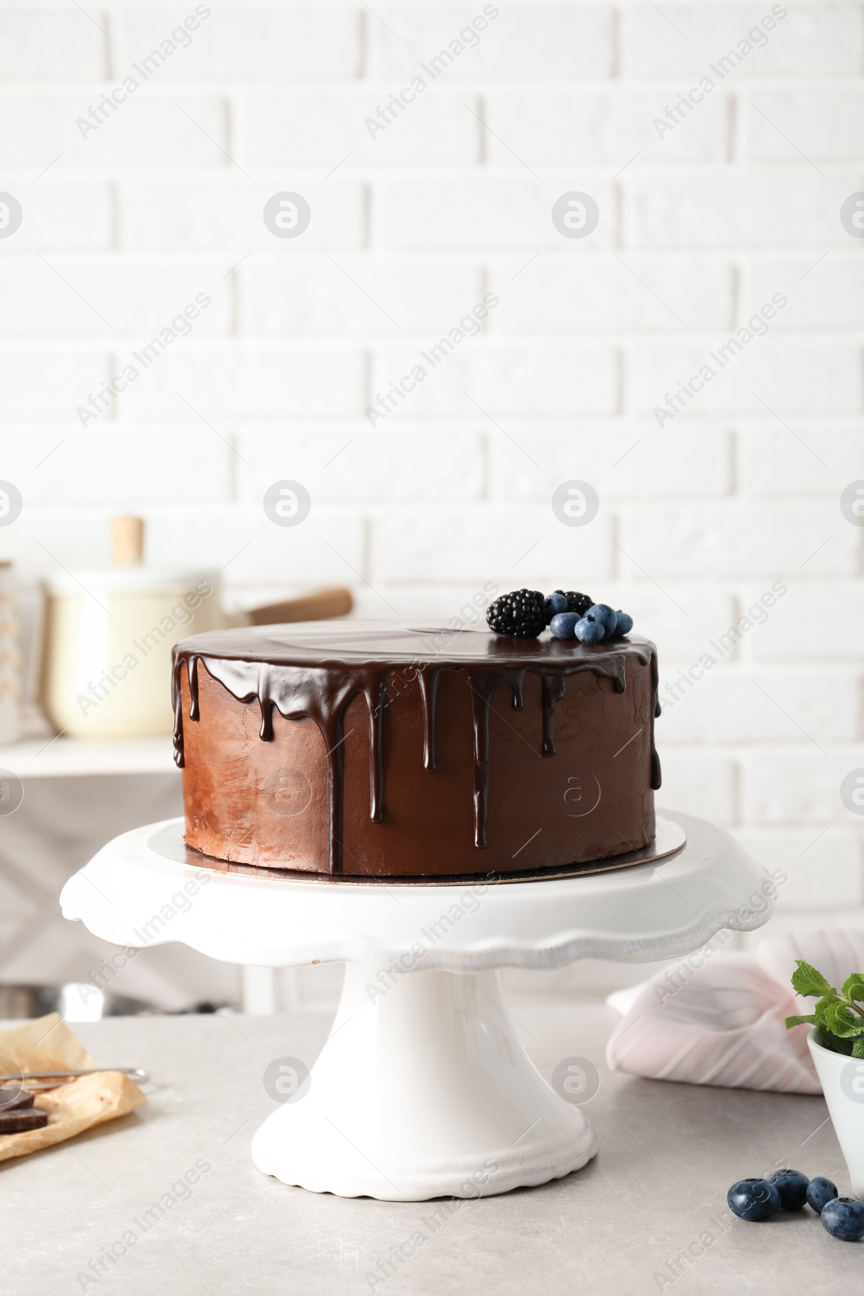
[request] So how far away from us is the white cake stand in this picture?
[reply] 89.1 cm
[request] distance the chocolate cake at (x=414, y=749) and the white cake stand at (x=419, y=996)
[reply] 13.1 cm
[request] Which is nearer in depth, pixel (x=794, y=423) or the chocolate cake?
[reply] the chocolate cake
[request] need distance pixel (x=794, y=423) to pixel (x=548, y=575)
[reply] 19.0 cm
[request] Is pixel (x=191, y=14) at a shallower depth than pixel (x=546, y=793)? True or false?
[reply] false
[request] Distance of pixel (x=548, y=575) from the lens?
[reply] 131.5 cm
